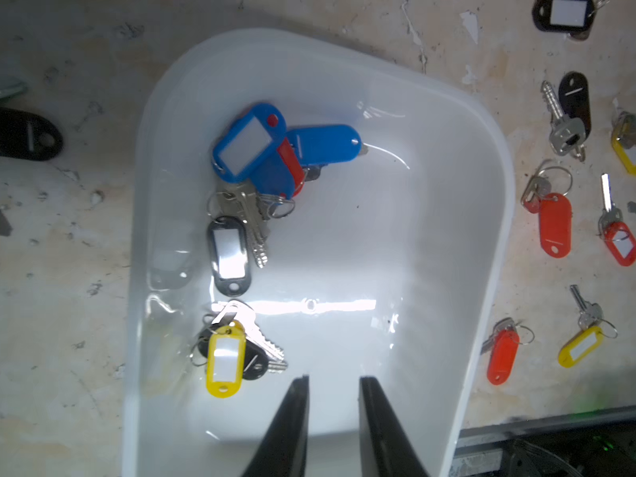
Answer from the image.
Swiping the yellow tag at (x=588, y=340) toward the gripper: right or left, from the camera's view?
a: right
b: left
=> b
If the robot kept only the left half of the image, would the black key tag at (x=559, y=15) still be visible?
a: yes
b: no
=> b
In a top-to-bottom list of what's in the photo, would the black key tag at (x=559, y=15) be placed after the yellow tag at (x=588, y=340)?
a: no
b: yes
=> a
